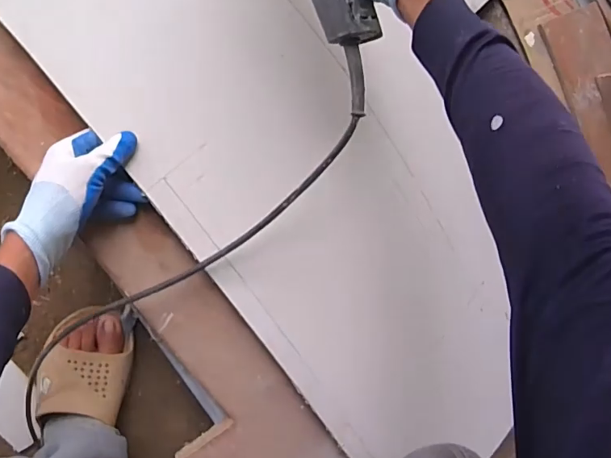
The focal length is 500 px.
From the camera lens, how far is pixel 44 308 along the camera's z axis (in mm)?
545

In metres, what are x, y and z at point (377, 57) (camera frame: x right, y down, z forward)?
(0.105, -0.218, 0.621)

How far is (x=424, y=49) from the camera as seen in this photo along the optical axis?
36.2 centimetres

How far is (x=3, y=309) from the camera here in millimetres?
307

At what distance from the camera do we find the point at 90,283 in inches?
22.33

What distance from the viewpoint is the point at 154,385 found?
59.3 centimetres

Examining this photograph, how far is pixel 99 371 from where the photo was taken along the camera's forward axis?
1.753 ft

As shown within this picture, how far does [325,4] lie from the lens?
403mm

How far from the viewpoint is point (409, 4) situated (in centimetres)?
35.7

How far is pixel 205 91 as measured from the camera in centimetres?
49.3
